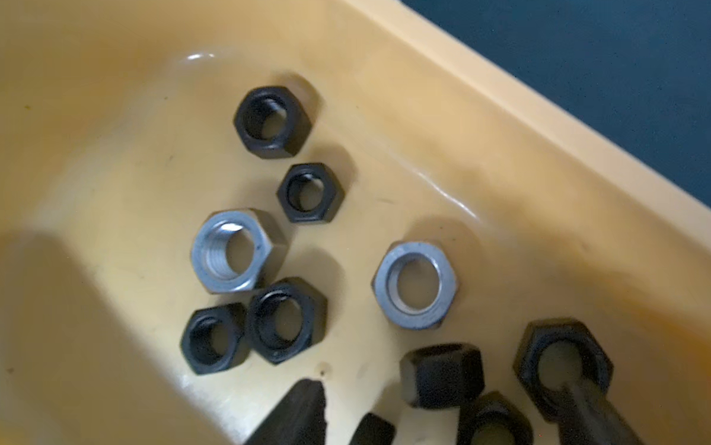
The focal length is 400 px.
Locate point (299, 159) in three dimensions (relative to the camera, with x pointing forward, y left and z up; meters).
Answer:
(0.146, 0.018, 0.021)

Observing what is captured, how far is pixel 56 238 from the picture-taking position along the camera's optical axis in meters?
0.161

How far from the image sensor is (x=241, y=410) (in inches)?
5.52

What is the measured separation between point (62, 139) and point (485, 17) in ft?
0.497

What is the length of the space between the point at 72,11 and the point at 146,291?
82mm

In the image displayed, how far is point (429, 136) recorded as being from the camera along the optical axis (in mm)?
116

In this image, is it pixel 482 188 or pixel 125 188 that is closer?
pixel 482 188

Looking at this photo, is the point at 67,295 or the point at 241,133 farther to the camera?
the point at 67,295

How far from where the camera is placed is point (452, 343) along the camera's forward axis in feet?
0.405

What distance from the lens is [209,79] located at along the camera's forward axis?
0.155m

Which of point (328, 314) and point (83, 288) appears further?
point (83, 288)

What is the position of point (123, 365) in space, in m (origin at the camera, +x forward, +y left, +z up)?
(0.151, 0.071, -0.041)

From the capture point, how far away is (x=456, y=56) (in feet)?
0.232

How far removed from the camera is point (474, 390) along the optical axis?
111mm

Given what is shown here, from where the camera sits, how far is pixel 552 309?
117 mm

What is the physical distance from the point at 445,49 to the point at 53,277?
153mm

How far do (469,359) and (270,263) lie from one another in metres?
0.067

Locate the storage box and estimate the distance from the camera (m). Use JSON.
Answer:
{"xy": [445, 194], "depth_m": 0.130}
